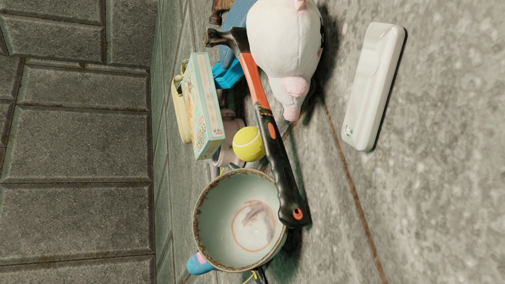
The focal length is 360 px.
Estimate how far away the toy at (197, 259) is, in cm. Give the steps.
Edges: (229, 162), (202, 274)
True span ≈ 22.5 cm
Span in pixels = √((229 - 202)² + (274 - 162)²) = 115 px
Depth = focal length · true span / span in pixels = 360 · 22.5 / 115 = 70.4 cm
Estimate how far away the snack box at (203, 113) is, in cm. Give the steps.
Edges: (191, 53), (212, 156)
True span ≈ 22.7 cm
Span in pixels = √((212 - 191)² + (156 - 53)²) = 105 px
Depth = focal length · true span / span in pixels = 360 · 22.7 / 105 = 77.8 cm
